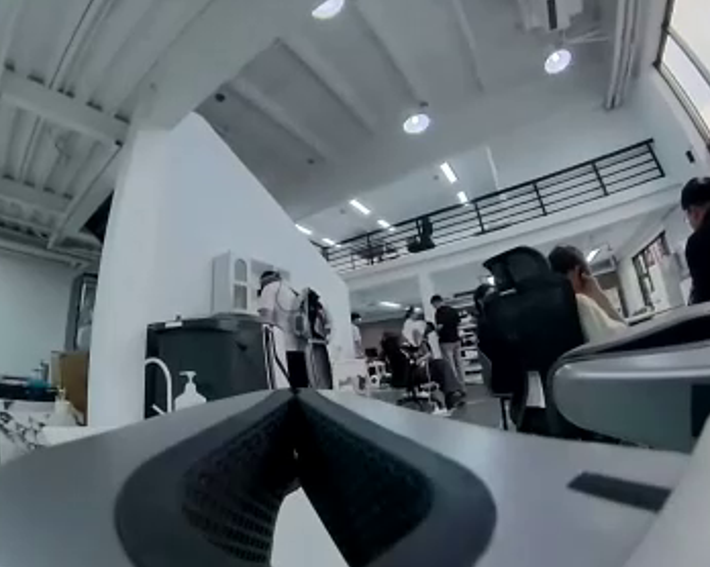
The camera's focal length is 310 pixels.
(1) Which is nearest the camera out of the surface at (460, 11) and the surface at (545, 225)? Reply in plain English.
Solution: Between the surface at (545, 225) and the surface at (460, 11), the nearer to the camera turns out to be the surface at (460, 11).
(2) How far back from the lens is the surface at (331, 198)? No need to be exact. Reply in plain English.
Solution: In camera coordinates, the surface at (331, 198) has a depth of 7.5 m.
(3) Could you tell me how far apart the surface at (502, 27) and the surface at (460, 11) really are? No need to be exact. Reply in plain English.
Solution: The surface at (460, 11) lies at a distance from the surface at (502, 27) of about 1.0 m.
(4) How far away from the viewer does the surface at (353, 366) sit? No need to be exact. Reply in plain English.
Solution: The range from the camera to the surface at (353, 366) is 4.5 m.
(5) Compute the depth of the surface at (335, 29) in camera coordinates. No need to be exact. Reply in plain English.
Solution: The surface at (335, 29) lies at roughly 4.3 m from the camera.
